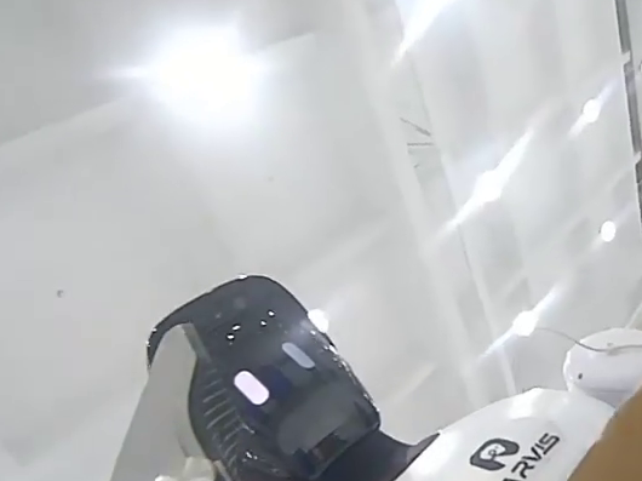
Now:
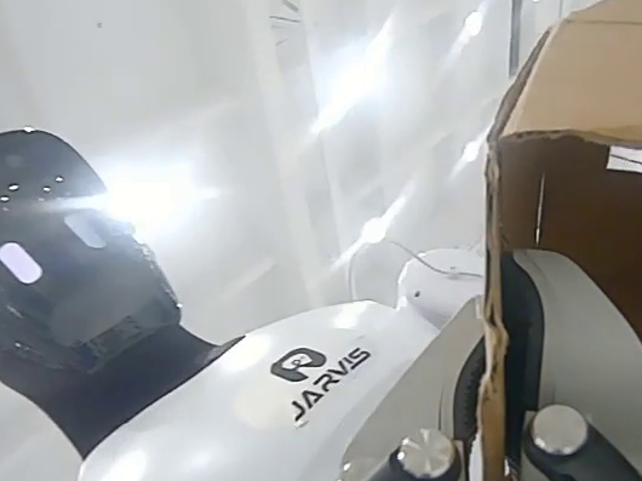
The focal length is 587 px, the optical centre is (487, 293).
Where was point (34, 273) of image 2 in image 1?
[263, 395]
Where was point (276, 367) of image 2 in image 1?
[475, 459]
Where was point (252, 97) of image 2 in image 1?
[398, 216]
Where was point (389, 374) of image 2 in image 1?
[577, 456]
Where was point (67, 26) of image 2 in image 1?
[242, 185]
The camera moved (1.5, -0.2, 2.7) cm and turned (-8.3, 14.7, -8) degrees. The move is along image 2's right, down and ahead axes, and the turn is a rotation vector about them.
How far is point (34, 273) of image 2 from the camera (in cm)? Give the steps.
In image 1: (263, 395)
Lens distortion: too large to triangulate
Depth ≈ 40.6 cm
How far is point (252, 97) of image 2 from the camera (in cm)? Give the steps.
In image 1: (398, 216)
Lens distortion: too large to triangulate
Depth ≈ 392.3 cm
